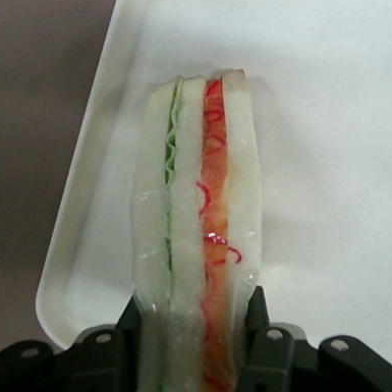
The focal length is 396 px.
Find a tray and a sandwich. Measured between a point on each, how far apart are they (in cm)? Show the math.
Tray: pixel (382, 138), depth ≈ 20.3 cm
Sandwich: pixel (196, 207), depth ≈ 15.5 cm
Offset across the image ≈ 9.4 cm
Depth offset = 20.3 - 15.5 = 4.8 cm
Total distance = sqrt(offset across the image^2 + depth offset^2) = sqrt(9.4^2 + 4.8^2) = 10.6 cm
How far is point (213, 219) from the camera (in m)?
0.153
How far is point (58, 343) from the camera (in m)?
0.234
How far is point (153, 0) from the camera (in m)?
0.186
